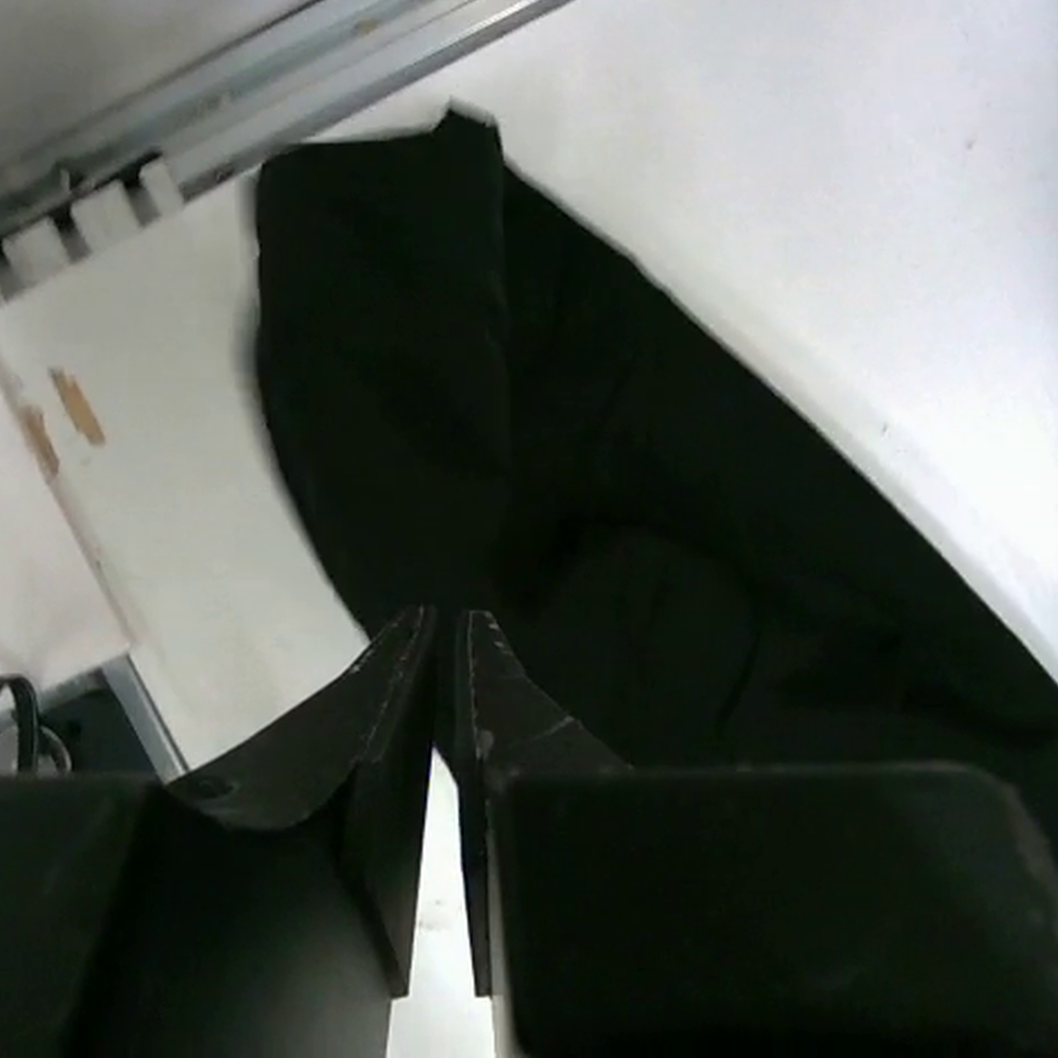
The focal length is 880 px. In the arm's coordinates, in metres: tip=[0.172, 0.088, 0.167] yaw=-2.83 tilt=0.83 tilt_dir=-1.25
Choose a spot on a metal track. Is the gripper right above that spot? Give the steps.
Metal track: at (363, 41)
Spot straight below the gripper: (478, 556)
Error right in the image: about -0.040 m
Error up in the image: about 0.182 m
Image right, in the arm's axes = (cos(yaw), sin(yaw)) = (cos(-2.83), sin(-2.83)) = (-0.952, -0.307)
Image up, in the arm's axes = (-sin(yaw), cos(yaw)) = (0.307, -0.952)
Move = error right * image right + error up * image up = -0.040 * (-0.952, -0.307) + 0.182 * (0.307, -0.952) = (0.094, -0.161) m
Goal = tip + move = (0.172, 0.088) + (0.094, -0.161) = (0.266, -0.073) m
Length of the move = sqrt(0.094^2 + (-0.161)^2) = 0.186 m
Lined up (within 0.02 m)? 0.186 >= 0.02, so no
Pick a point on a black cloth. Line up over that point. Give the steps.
Black cloth: at (508, 426)
Spot straight below the gripper: (478, 556)
Error right in the image: about 0.011 m
Error up in the image: about 0.045 m
Image right, in the arm's axes = (cos(yaw), sin(yaw)) = (cos(-2.83), sin(-2.83)) = (-0.952, -0.307)
Image up, in the arm's axes = (-sin(yaw), cos(yaw)) = (0.307, -0.952)
Move = error right * image right + error up * image up = 0.011 * (-0.952, -0.307) + 0.045 * (0.307, -0.952) = (0.003, -0.046) m
Goal = tip + move = (0.172, 0.088) + (0.003, -0.046) = (0.175, 0.042) m
Length of the move = sqrt(0.003^2 + (-0.046)^2) = 0.046 m
Already lined up (within 0.02 m)? 0.046 >= 0.02, so no
